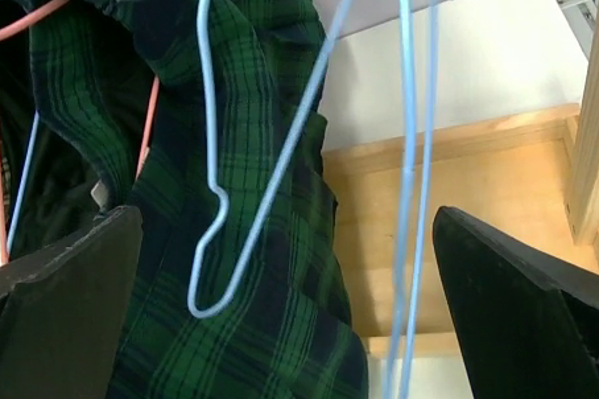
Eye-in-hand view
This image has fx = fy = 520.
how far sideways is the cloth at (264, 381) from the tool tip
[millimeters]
15 millimetres to the left
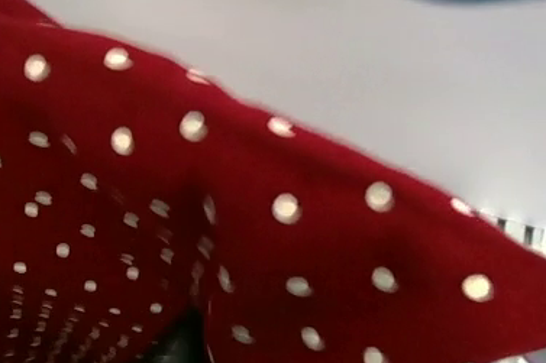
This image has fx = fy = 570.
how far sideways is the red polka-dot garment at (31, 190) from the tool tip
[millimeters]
52 millimetres to the left
